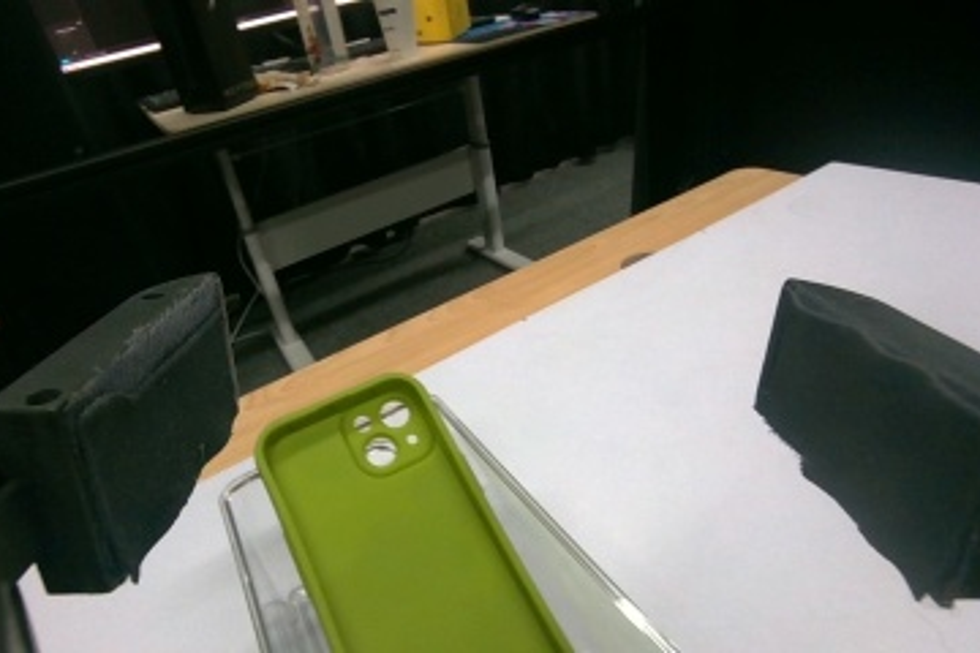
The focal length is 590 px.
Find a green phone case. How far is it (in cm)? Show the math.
Pixel: (417, 578)
Endpoints: (311, 597), (484, 501)
Apparent size = sqrt((484 - 311)**2 + (597 - 501)**2) = 198 px
Actual size ~ 7.3 cm
Distance from the camera = focal length * actual size / apparent size = 590 * 7.3 / 198 = 21.8 cm
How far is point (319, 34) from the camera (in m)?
1.23
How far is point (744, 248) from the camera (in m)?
0.48
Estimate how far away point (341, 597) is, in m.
0.22
